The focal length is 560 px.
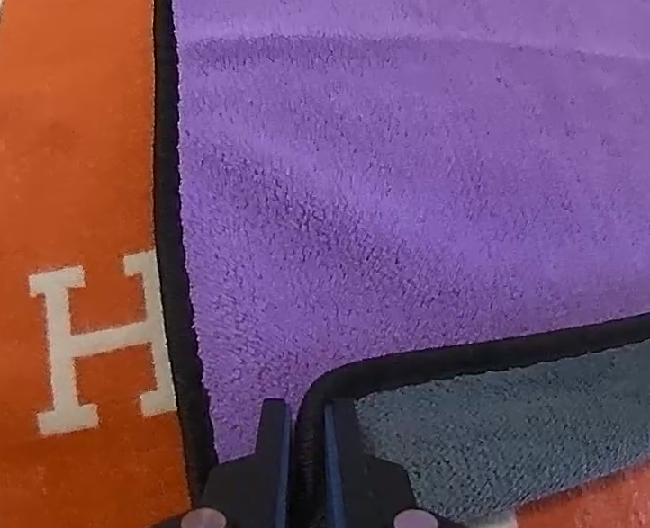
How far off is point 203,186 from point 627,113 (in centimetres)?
17.8

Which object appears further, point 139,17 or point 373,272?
point 139,17

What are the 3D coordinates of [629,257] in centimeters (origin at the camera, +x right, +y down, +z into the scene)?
(10.9, -0.3, 17.7)

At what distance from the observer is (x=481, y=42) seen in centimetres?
20.3

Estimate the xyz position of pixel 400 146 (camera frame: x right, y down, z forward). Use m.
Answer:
(0.024, -0.038, 0.176)

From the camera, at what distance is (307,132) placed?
17.1 centimetres

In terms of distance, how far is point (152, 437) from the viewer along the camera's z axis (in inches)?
5.25

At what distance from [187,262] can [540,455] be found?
0.11 meters

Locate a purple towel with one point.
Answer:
(434, 99)

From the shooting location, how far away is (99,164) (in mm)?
159

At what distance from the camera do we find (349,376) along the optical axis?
0.420 ft

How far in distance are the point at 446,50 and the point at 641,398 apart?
0.14 metres

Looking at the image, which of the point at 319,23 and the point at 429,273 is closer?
the point at 429,273

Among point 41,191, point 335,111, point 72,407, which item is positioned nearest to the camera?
point 72,407

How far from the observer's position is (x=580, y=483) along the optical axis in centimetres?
14.0

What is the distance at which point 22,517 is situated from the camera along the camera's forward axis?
4.64 inches

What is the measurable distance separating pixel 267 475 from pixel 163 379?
0.203ft

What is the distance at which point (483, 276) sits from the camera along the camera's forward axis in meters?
0.16
